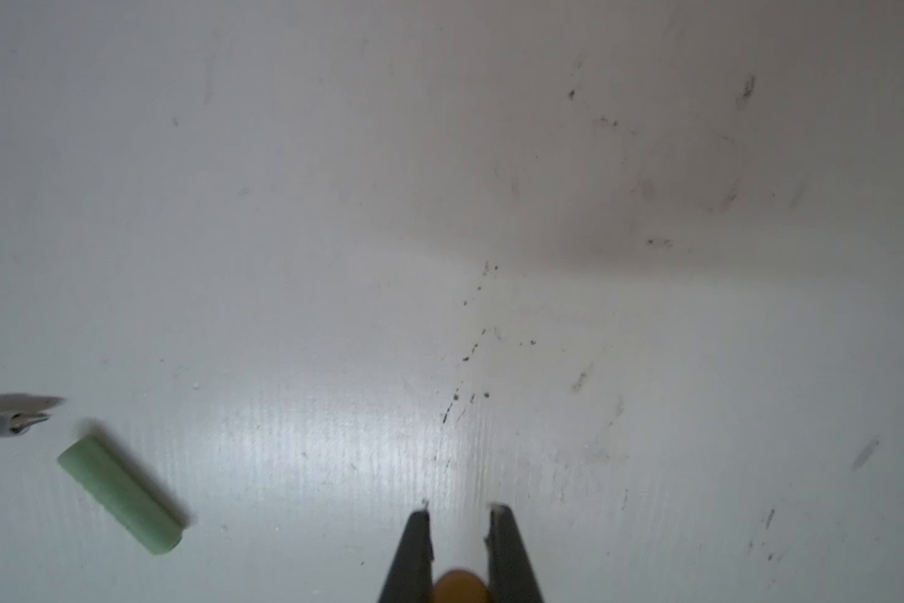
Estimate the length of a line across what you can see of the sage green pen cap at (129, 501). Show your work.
Real span ≈ 5.8 cm
Edges: (73, 445), (174, 546)
Apparent span = √((174 − 73)² + (546 − 445)²) = 143 px
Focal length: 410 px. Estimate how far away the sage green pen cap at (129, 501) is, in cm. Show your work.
Depth = focal length × real span / apparent span = 410 × 5.8 / 143 = 16.6 cm
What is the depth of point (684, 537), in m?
0.176
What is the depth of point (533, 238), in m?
0.155
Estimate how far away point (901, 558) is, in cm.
17.4
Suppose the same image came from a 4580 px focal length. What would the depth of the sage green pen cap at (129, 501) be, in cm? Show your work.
Depth = focal length × real span / apparent span = 4580 × 5.8 / 143 = 185.8 cm
